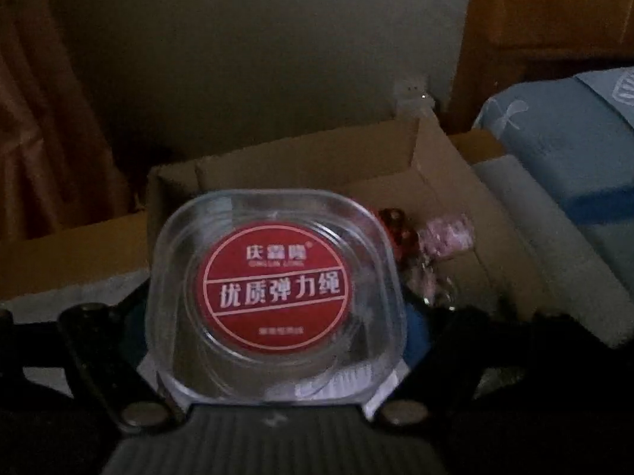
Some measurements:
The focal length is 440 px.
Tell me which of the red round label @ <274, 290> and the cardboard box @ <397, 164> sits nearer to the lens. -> red round label
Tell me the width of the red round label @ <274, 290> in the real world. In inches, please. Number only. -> 1.6
